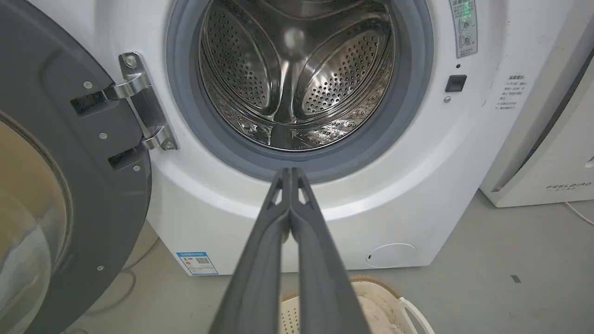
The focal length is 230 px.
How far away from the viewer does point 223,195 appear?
414 millimetres

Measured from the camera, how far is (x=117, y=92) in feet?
0.846

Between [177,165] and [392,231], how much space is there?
42.0 cm

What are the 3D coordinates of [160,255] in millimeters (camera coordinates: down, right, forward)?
(276, -393, 659)

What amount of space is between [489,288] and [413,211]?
1.144 feet

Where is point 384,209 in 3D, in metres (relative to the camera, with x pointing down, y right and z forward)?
(0.088, 0.163, 0.413)

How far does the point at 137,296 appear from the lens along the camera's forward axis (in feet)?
1.872

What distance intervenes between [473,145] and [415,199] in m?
0.126

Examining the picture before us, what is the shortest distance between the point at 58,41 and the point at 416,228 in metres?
0.586

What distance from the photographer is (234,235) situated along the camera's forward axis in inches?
18.10

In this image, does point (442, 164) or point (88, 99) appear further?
point (442, 164)

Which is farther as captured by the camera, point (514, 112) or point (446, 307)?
point (446, 307)

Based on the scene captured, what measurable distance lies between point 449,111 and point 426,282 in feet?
1.477

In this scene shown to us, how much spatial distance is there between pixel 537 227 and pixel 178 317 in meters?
1.021

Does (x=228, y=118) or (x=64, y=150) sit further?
(x=228, y=118)

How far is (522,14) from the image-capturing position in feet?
0.739

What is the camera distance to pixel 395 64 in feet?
1.006

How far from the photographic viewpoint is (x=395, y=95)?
0.325 m

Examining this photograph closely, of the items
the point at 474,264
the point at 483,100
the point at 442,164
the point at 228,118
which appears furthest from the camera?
the point at 474,264

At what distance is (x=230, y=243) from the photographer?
1.565 ft

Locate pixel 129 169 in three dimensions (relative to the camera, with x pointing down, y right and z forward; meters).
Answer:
(0.009, -0.211, 0.288)

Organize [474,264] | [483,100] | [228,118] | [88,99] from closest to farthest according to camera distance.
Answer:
[88,99], [483,100], [228,118], [474,264]

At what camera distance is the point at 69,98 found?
0.724 feet
